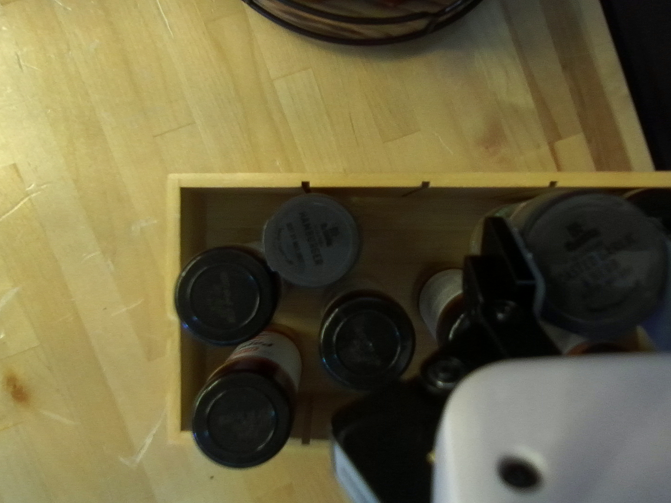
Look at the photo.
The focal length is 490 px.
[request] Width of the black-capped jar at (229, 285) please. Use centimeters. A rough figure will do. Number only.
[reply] 4
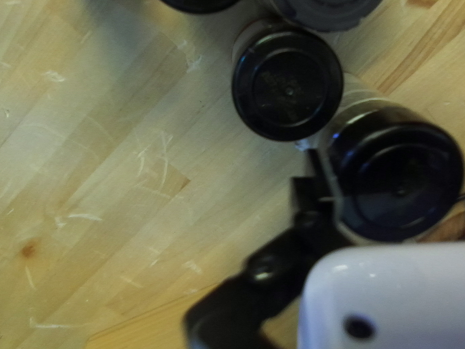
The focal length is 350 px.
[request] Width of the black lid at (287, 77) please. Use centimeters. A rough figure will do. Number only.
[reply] 4
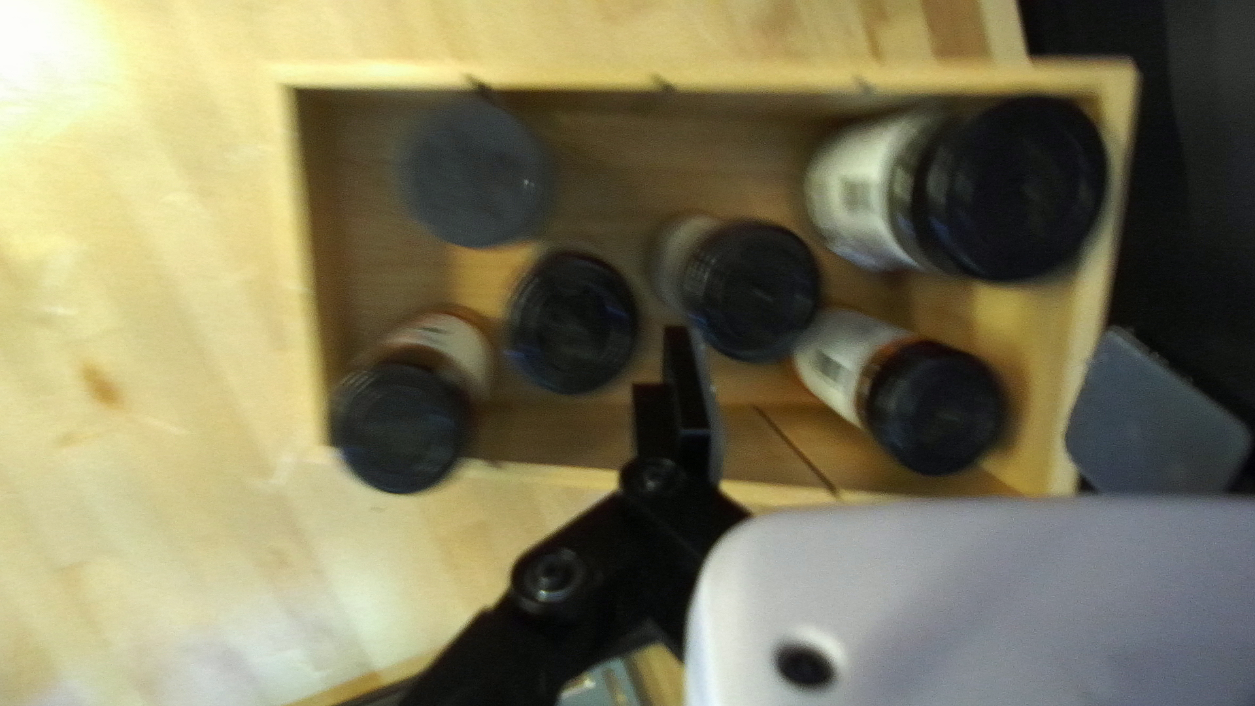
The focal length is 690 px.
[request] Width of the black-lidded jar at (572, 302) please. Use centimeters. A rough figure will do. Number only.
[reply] 4
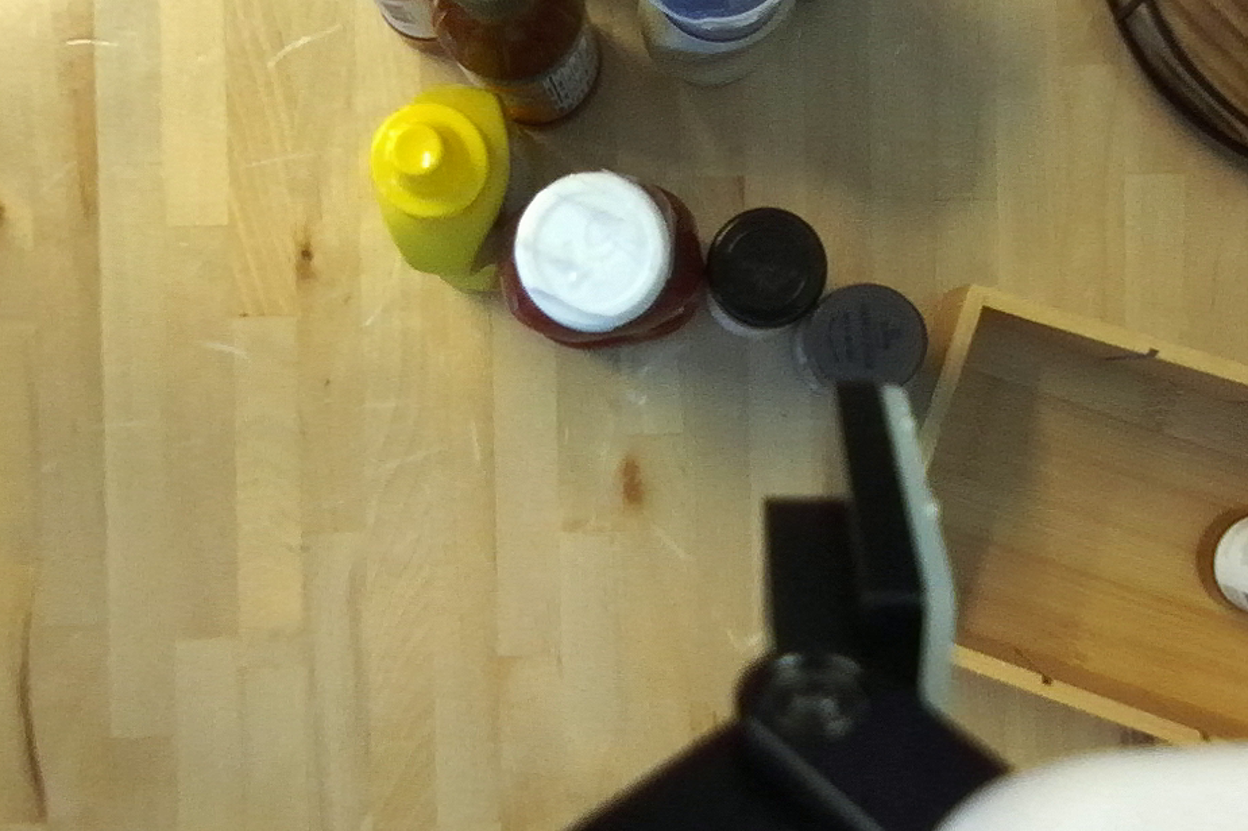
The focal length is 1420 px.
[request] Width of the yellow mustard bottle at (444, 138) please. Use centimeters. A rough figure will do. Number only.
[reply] 5
